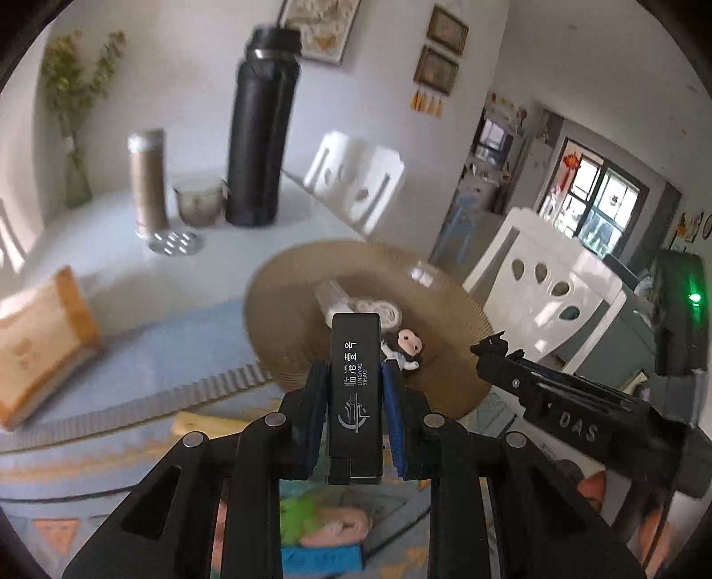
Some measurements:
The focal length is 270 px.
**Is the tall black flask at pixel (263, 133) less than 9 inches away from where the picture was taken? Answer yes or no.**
No.

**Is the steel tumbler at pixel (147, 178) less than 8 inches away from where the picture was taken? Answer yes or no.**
No.

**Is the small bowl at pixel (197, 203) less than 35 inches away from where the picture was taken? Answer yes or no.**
Yes.

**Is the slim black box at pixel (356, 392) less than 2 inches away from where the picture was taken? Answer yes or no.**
No.

